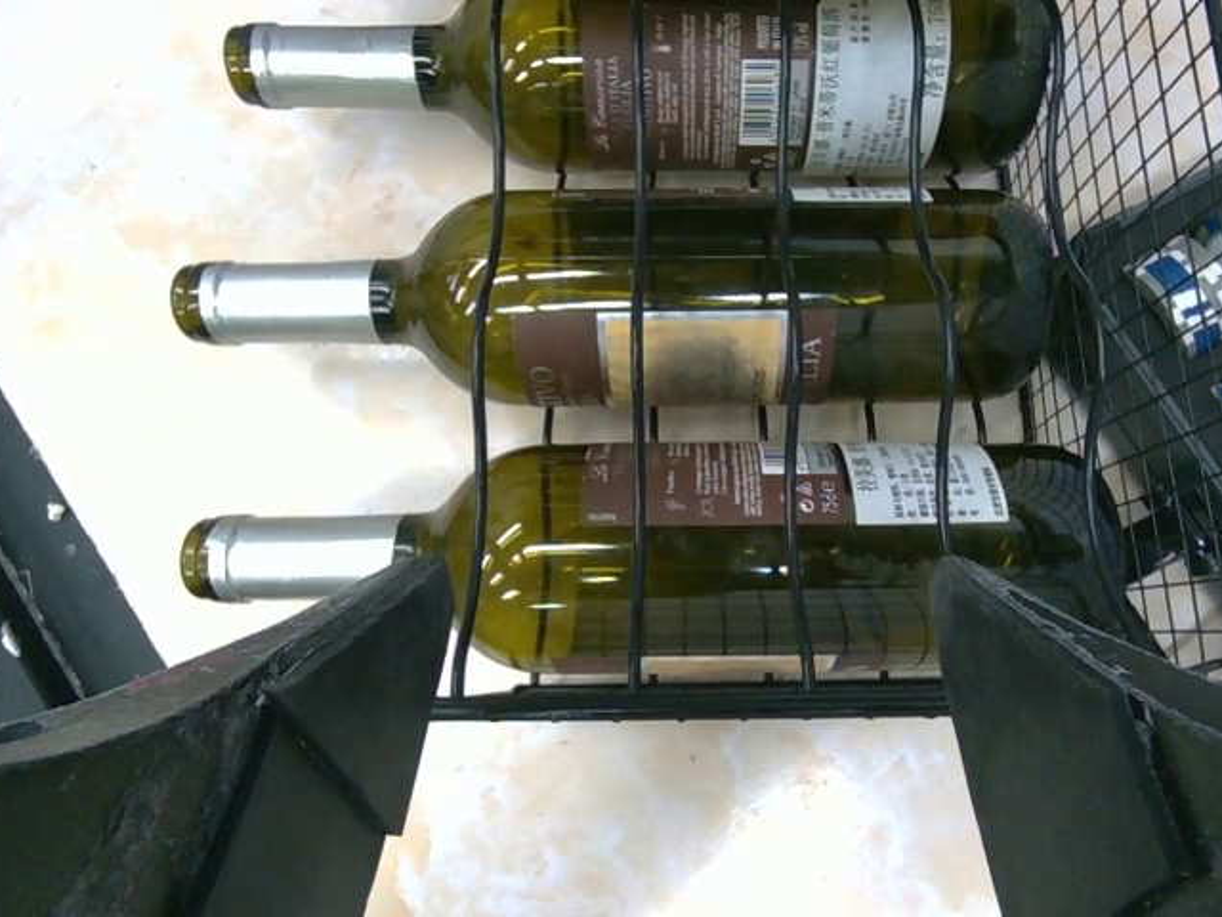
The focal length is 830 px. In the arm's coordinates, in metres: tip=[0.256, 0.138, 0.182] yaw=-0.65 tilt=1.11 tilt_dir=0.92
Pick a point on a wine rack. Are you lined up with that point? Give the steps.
Wine rack: pixel (1196, 549)
Where the gripper would land, going straight down: (681, 613)
Gap right in the image ≈ 0.176 m
Gap up in the image ≈ 0.025 m
Image right, in the arm's axes = (cos(yaw), sin(yaw)) = (cos(-0.65), sin(-0.65)) = (0.796, -0.605)
Image up, in the arm's axes = (-sin(yaw), cos(yaw)) = (0.605, 0.796)
Move = gap right × image right + gap up × image up = 0.176 × (0.796, -0.605) + 0.025 × (0.605, 0.796) = (0.155, -0.087) m
New position = tip + move = (0.256, 0.138) + (0.155, -0.087) = (0.411, 0.051) m
Length of the move = √(0.155² + (-0.087)²) = 0.178 m
Lined up (within 0.02 m)? 0.178 ≥ 0.02, so no
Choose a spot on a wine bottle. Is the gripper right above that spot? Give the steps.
Wine bottle: pixel (296, 65)
Where the gripper would land, going straight down: (681, 613)
Gap right in the image ≈ -0.141 m
Gap up in the image ≈ 0.193 m
Image right, in the arm's axes = (cos(yaw), sin(yaw)) = (cos(-0.65), sin(-0.65)) = (0.796, -0.605)
Image up, in the arm's axes = (-sin(yaw), cos(yaw)) = (0.605, 0.796)
Move = gap right × image right + gap up × image up = -0.141 × (0.796, -0.605) + 0.193 × (0.605, 0.796) = (0.005, 0.239) m
New position = tip + move = (0.256, 0.138) + (0.005, 0.239) = (0.261, 0.377) m
Length of the move = √(0.005² + 0.239²) = 0.239 m
Lined up (within 0.02 m)? 0.239 ≥ 0.02, so no
